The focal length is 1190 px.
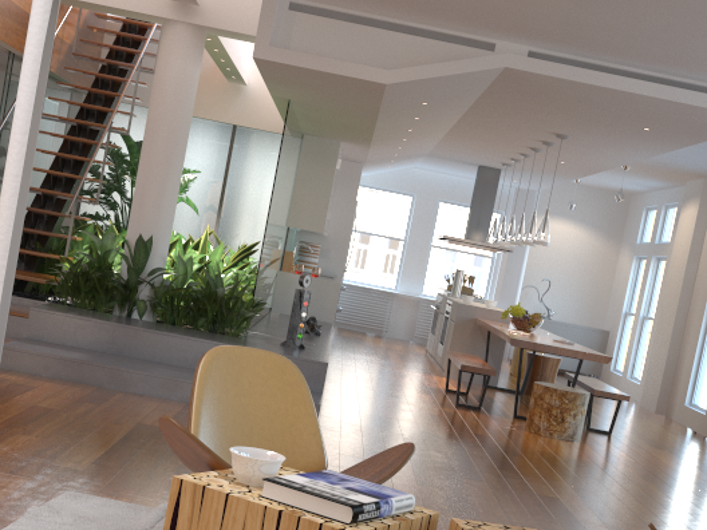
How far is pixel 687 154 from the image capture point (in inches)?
457

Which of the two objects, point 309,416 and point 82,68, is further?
point 82,68

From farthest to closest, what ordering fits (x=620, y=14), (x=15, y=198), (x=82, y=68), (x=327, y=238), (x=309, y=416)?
(x=327, y=238) > (x=82, y=68) > (x=620, y=14) > (x=15, y=198) > (x=309, y=416)

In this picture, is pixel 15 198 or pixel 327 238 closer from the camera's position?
pixel 15 198

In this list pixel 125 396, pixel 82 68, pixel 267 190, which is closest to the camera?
pixel 125 396

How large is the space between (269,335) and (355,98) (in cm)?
210

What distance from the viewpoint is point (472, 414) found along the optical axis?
10.0 m

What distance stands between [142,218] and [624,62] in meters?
3.65

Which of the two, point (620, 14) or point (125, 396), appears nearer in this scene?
point (620, 14)

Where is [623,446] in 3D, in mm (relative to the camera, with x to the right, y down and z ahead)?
(2249, 1509, 9748)

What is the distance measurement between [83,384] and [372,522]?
5.05 metres

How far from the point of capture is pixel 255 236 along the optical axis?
1327cm

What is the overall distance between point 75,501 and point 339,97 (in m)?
4.88

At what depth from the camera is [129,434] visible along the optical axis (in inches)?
247

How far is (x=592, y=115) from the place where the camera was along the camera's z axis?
9109mm

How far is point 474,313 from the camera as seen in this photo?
42.2 ft

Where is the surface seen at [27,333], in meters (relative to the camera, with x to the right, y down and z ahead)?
(-2.25, 0.48, 8.28)

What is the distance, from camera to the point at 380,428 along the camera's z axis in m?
8.16

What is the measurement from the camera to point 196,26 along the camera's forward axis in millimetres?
8922

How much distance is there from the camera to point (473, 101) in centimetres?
955

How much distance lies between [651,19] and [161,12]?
3861 millimetres

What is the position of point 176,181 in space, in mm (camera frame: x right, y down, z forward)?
(-1321, -618, 8984)

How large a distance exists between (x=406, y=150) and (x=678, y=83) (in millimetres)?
6088
